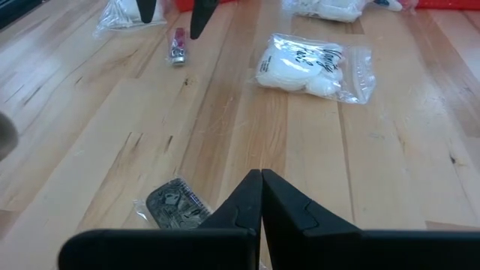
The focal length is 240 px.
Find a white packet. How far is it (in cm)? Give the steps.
Position in the image: (317, 67)
Edges: (260, 60), (374, 77)
Apparent size = sqrt((374 - 260)^2 + (77 - 60)^2) = 115 px
Actual size: about 11.2 cm
Depth = focal length * actual size / apparent size = 240 * 11.2 / 115 = 23.4 cm
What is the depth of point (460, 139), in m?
0.19
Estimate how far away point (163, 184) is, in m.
0.17
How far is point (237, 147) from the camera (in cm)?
19.1
